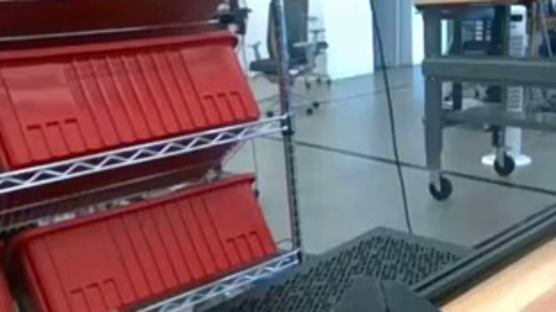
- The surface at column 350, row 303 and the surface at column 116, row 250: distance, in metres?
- around 1.196 m
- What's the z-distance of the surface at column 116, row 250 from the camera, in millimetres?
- around 1224 mm
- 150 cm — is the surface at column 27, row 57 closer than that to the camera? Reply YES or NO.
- YES
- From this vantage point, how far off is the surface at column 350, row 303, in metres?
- around 0.092 m
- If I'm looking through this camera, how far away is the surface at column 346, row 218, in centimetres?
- around 278.3 cm
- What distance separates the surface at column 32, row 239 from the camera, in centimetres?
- around 115.7 cm
